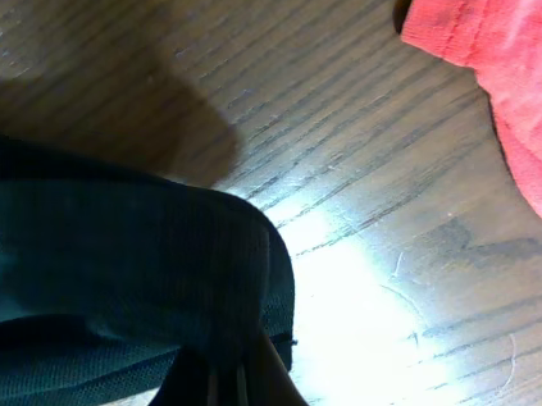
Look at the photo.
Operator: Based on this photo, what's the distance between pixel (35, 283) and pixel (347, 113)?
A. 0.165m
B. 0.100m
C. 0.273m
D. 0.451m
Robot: B
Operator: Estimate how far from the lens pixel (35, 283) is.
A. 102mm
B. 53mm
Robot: A
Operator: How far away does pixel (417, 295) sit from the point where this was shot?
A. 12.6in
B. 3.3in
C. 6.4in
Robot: C
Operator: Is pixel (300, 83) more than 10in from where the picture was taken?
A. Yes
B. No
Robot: B
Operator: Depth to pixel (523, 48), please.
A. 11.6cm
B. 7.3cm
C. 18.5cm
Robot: A
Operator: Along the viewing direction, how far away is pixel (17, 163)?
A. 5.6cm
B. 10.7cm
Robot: B
